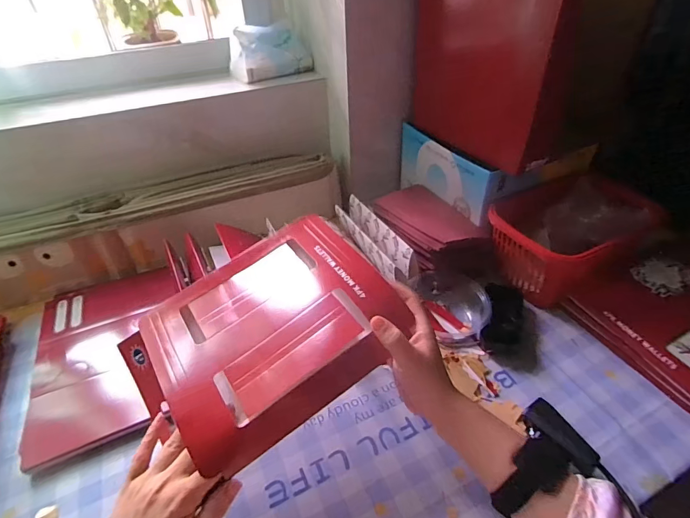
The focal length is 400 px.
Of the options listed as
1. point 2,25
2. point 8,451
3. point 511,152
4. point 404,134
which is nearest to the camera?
point 8,451

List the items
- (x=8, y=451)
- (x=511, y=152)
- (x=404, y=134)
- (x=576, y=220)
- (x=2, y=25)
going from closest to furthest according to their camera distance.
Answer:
(x=8, y=451), (x=576, y=220), (x=511, y=152), (x=404, y=134), (x=2, y=25)

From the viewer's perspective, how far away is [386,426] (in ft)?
1.49

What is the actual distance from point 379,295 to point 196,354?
0.19 metres

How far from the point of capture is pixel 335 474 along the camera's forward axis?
41.9 cm

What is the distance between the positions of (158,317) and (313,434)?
0.687ft

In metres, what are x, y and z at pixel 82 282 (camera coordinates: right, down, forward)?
(-0.414, 0.037, 0.650)

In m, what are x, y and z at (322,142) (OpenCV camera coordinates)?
(-0.050, -0.269, 0.923)

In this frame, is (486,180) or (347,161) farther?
(347,161)

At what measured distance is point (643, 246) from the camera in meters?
0.55

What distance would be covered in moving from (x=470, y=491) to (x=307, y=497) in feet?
0.52

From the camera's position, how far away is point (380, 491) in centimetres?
40.2

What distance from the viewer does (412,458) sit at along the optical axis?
42.6cm

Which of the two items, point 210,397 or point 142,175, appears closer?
point 210,397

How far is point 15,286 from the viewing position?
60.2 centimetres

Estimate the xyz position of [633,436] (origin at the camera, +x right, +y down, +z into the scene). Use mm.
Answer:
(308, 189, 432)

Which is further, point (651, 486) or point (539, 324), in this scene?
point (539, 324)

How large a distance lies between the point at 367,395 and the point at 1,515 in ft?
1.24

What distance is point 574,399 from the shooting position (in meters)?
0.47

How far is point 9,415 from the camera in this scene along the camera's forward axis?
0.48 meters

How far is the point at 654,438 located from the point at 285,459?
0.39 meters

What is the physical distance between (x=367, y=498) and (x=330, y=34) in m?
0.65

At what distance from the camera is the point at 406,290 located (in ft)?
1.34
